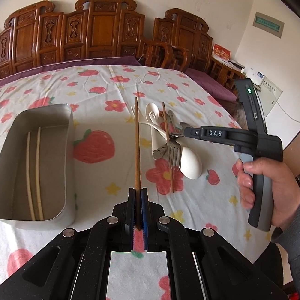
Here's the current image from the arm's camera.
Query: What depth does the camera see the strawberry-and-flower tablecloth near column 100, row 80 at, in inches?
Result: About 16.4 in.
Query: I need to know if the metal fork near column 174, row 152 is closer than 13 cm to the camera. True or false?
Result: False.
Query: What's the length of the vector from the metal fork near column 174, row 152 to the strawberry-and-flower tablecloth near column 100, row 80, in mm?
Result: About 356 mm.
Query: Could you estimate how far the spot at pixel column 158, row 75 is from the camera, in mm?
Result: About 554 mm.
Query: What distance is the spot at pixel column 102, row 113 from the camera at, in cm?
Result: About 30.5 cm.
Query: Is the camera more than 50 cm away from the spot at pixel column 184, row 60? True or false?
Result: True.
